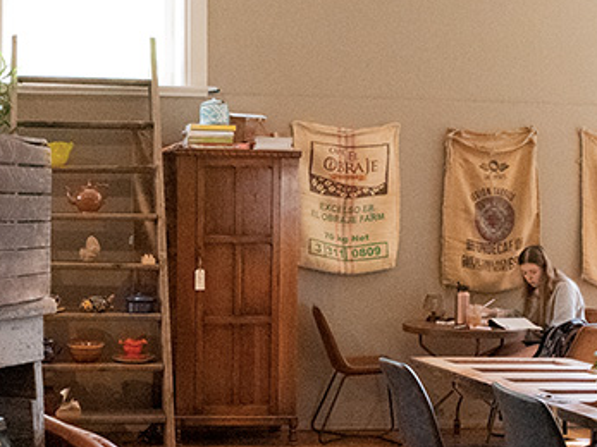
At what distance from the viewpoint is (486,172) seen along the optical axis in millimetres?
8318

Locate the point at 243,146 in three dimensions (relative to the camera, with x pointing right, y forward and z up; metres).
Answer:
(-0.35, 7.23, 0.47)

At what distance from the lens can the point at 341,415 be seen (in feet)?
26.2

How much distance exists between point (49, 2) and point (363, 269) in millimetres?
2823

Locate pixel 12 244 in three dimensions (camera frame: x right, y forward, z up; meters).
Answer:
(-0.61, 2.43, -0.04)

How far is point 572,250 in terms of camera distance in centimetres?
857

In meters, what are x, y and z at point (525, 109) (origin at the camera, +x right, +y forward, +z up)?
(1.58, 8.46, 0.80)

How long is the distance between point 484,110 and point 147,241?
8.56 feet

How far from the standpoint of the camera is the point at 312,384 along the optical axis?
7.95 metres

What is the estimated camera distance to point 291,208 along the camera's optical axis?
737 centimetres

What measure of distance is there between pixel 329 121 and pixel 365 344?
156 cm

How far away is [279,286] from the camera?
7321mm

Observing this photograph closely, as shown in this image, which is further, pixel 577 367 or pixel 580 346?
pixel 580 346

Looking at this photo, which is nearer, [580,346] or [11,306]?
[11,306]

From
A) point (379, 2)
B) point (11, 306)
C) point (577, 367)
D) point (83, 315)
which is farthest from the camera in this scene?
point (379, 2)

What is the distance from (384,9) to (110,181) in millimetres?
2256

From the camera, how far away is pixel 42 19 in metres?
7.79

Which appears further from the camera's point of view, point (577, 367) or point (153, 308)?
point (153, 308)

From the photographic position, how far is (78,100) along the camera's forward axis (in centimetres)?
770

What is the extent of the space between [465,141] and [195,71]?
196cm

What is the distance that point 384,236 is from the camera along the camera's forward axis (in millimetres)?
8095

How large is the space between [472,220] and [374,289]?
2.76 feet

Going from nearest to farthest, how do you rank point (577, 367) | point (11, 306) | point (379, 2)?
point (11, 306)
point (577, 367)
point (379, 2)
